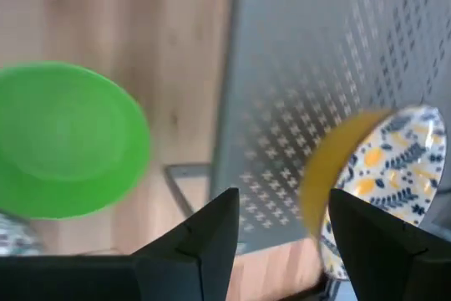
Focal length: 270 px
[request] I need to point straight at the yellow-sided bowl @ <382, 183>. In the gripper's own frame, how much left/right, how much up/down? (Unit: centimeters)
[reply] 9.0 centimeters to the right and 4.2 centimeters down.
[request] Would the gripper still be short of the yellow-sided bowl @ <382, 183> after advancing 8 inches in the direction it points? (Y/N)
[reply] N.
